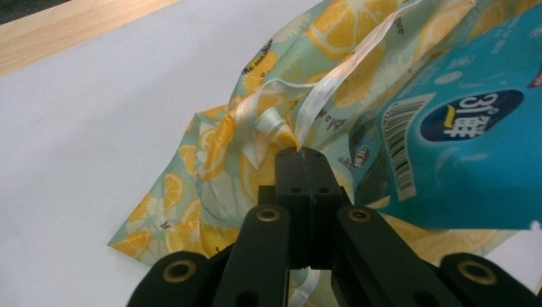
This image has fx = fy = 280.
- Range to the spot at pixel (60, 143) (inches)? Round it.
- Close to 10 inches.
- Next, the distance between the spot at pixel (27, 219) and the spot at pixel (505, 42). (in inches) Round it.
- About 13 inches apart.
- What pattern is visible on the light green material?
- It is printed with yellow-orange citrus fruit and slices.
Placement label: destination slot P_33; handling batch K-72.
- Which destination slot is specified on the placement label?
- Slot P_33
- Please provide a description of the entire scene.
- A black gripper extends over a crumpled, fruit-printed bag with white cords, which rests on a white surface. A blue packet bearing a barcode and a dark oval logo lies at the right, partly over the bag. A strip of light wood is visible in the upper left corner.
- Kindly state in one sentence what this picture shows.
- The picture shows a black gripper positioned at a crumpled citrus-print bag, with a blue packet beside it on a white surface.
